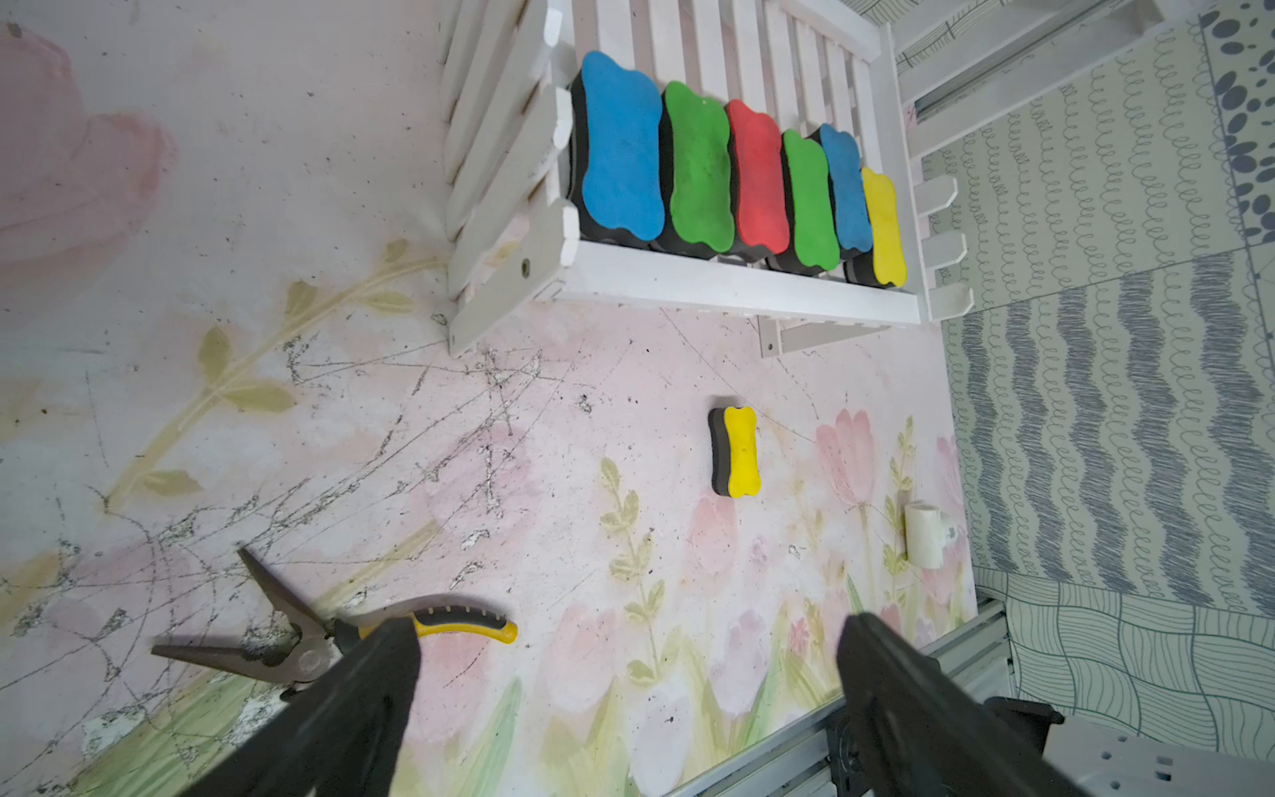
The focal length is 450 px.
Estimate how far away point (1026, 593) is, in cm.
61.7
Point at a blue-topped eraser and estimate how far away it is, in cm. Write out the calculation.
Location: (839, 142)
Endpoints: (834, 128), (861, 252)
Apparent size = sqrt((861 - 834)^2 + (252 - 128)^2) = 127 px
True size ≈ 7.1 cm
Distance = focal length * true size / apparent size = 450 * 7.1 / 127 = 25.2 cm
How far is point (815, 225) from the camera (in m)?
0.242
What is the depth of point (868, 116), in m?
0.330
